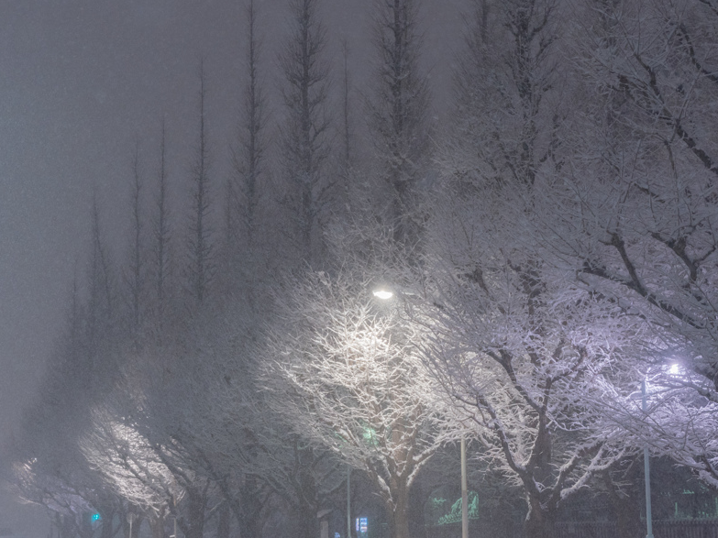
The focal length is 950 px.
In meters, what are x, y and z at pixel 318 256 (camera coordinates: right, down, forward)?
(-1.42, -0.45, 33.61)

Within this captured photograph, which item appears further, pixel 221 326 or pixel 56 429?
pixel 56 429

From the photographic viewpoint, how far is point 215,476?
42.0 m

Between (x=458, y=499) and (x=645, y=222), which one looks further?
(x=458, y=499)

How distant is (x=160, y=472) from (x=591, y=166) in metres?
39.7

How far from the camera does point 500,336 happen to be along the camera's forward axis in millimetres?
19959

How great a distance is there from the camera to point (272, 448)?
36.7 meters

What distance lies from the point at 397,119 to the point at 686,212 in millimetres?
15585

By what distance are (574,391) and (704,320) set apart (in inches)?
201

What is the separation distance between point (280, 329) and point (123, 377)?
26.7 metres

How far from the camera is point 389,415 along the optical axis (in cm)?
2839

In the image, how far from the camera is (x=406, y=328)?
2726cm

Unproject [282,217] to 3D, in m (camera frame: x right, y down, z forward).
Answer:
(-2.92, -1.98, 36.61)

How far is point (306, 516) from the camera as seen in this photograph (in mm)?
36904

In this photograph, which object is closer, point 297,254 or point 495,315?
point 495,315

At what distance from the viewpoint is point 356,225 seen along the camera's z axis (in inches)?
1111

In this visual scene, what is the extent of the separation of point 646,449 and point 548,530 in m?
5.00

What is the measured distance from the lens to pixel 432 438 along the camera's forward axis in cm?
3278

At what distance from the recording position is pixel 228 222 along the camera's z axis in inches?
1885

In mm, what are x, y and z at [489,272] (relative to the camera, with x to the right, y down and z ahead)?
(2957, 83, 21436)

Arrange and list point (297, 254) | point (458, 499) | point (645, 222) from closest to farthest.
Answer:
1. point (645, 222)
2. point (297, 254)
3. point (458, 499)

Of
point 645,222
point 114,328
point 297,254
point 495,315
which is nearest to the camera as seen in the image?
point 645,222

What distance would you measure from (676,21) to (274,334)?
63.6 feet
